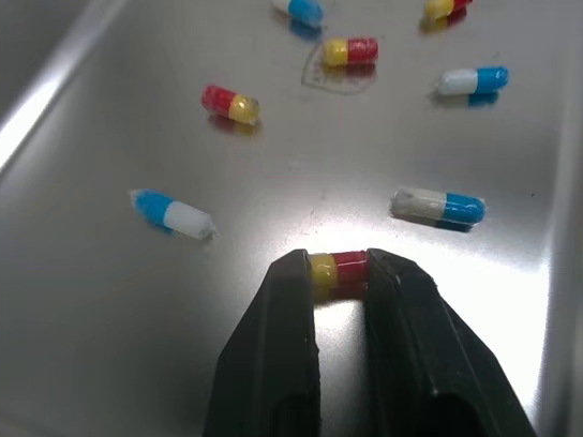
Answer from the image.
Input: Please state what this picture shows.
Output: The picture shows a dark two-fingered gripper holding a capsule above a shiny metallic surface on which other two-coloured capsules are scattered.
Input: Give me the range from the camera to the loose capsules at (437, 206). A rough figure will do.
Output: Looks like 4 in.
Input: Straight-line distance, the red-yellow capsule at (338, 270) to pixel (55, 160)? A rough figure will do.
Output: Roughly 4 in.
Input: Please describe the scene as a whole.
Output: A smooth, reflective grey surface holds several scattered capsules, some red and yellow and others blue and white. At the bottom of the view, two dark gripper fingers are closed around a red and yellow capsule. Bright light reflects off the surface, particularly towards the lower right.
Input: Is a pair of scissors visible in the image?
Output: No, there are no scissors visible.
